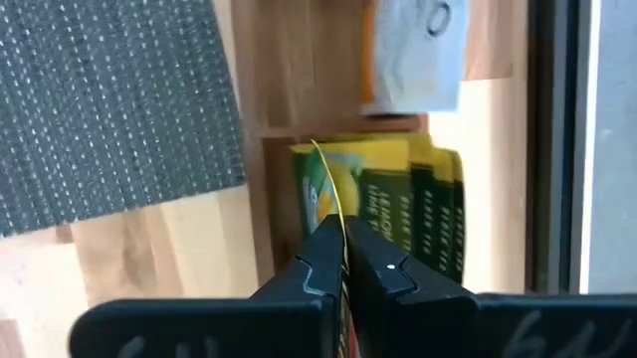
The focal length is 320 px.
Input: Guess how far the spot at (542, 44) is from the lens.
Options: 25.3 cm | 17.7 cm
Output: 17.7 cm
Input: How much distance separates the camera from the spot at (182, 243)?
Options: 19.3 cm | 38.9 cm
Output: 19.3 cm
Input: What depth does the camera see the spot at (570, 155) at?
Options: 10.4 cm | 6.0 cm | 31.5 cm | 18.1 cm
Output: 18.1 cm
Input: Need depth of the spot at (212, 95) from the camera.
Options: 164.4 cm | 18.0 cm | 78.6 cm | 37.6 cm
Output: 18.0 cm
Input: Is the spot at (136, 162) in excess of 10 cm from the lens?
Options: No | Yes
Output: Yes
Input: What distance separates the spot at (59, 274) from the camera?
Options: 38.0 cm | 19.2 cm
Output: 19.2 cm
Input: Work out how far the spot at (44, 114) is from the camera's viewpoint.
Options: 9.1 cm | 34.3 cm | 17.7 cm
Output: 17.7 cm
